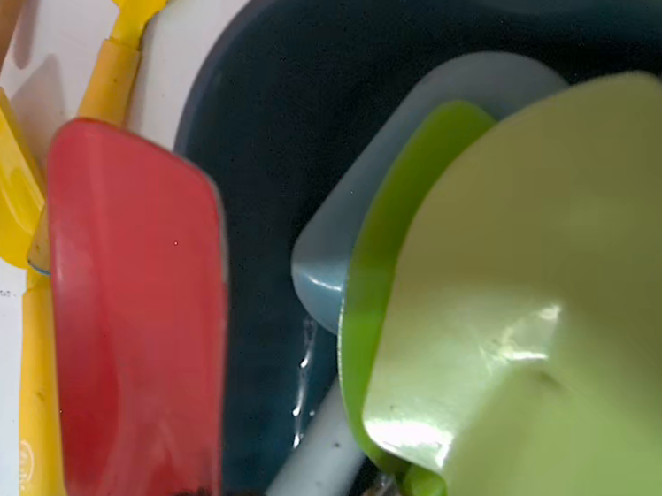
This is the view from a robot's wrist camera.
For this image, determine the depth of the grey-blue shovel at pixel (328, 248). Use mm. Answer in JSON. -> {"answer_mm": 175}
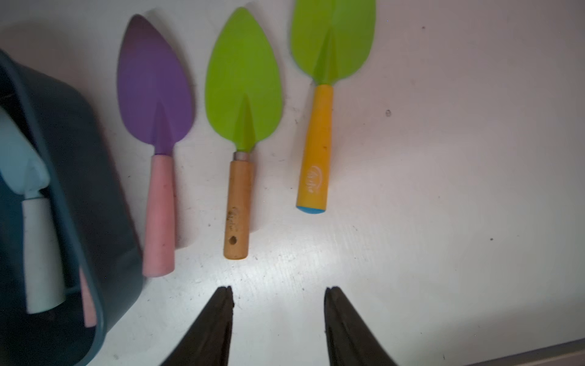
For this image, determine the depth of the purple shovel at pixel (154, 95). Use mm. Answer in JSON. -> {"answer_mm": 200}
